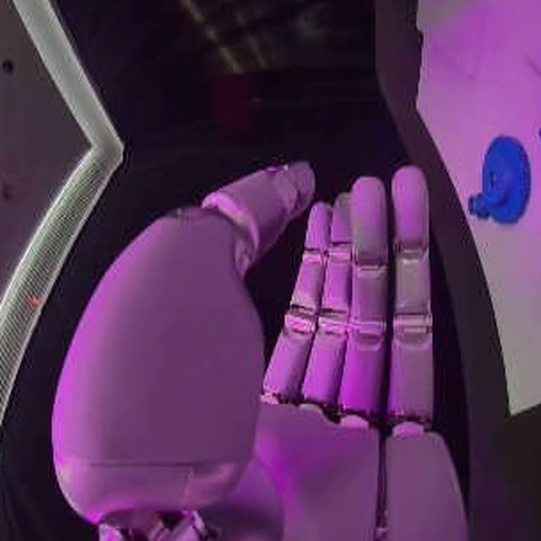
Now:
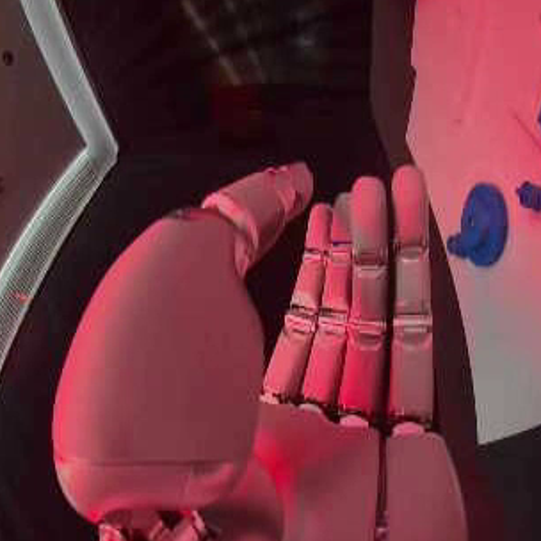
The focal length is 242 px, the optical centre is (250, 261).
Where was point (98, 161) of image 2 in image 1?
[104, 161]
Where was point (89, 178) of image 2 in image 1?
[96, 179]
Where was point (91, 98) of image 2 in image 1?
[94, 100]
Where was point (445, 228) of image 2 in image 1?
[465, 190]
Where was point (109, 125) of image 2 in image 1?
[113, 125]
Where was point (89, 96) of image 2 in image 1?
[92, 99]
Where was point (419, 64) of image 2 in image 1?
[425, 27]
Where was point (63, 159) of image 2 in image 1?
[68, 161]
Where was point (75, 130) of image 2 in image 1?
[80, 133]
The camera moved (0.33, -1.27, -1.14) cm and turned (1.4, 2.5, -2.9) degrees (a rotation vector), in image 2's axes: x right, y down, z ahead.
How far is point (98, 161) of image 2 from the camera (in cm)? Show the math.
Match in image 1: (104, 161)
Lens distortion: too large to triangulate
Depth ≈ 130.4 cm
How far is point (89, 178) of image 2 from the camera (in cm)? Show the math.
Match in image 1: (96, 179)
Lens distortion: too large to triangulate
Depth ≈ 125.0 cm
